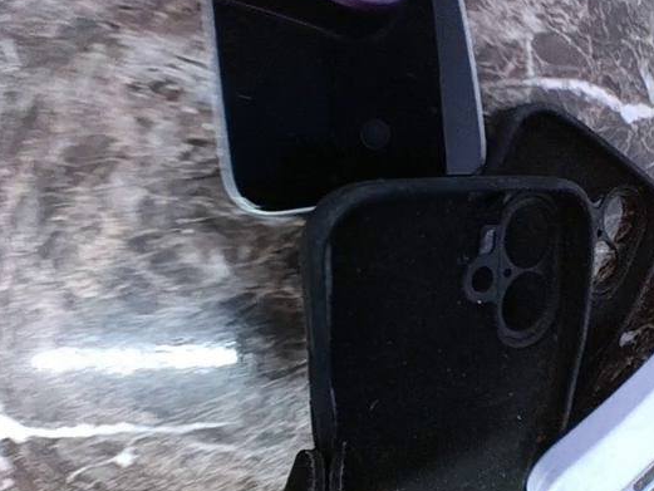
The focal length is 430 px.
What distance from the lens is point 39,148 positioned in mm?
116

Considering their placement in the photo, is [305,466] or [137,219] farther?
[137,219]

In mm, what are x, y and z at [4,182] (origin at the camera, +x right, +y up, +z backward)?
(-110, 22, -118)

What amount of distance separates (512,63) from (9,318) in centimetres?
19.3

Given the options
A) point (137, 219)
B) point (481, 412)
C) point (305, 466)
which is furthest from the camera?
point (137, 219)

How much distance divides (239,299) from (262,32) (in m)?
0.078

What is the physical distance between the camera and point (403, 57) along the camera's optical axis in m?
0.110

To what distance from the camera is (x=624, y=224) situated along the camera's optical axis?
0.124m

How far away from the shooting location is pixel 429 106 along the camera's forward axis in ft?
0.367

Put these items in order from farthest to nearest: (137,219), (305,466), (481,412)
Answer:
1. (137,219)
2. (481,412)
3. (305,466)

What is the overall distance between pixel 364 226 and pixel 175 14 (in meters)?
0.086

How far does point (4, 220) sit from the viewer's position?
0.393 ft

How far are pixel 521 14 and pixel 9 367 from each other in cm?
22.1

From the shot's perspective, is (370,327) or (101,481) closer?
(370,327)

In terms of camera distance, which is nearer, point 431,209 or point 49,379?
point 431,209

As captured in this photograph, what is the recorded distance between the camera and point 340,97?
0.365 ft

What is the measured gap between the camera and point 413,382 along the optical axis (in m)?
0.096

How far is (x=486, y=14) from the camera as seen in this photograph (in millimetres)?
113

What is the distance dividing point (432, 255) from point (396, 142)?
36 millimetres

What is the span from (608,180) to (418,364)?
90 mm

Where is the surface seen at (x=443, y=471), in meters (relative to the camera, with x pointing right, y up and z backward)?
(0.032, -0.061, -0.103)

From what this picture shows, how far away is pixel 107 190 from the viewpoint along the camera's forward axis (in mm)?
120

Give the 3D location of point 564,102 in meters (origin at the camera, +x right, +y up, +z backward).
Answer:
(0.076, 0.046, -0.119)
